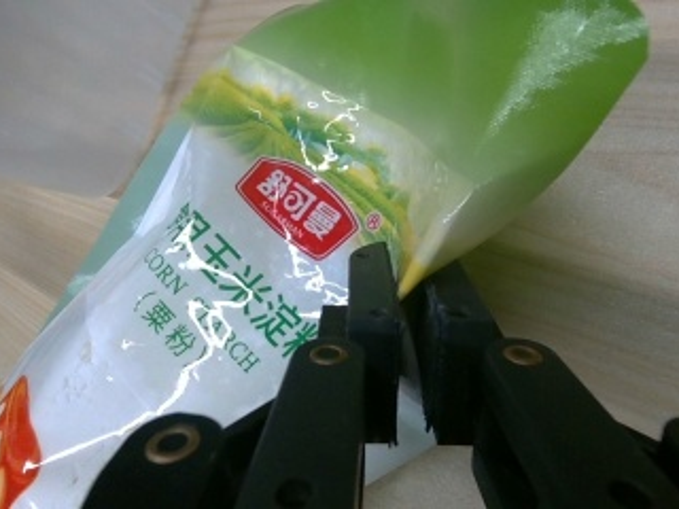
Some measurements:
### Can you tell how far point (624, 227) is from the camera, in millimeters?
104mm.

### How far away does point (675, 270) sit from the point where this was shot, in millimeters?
Looks like 97mm.

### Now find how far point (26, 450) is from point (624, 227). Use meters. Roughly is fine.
Somewhere around 0.15m.

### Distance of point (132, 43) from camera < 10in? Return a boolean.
True

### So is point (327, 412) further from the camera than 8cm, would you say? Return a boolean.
False

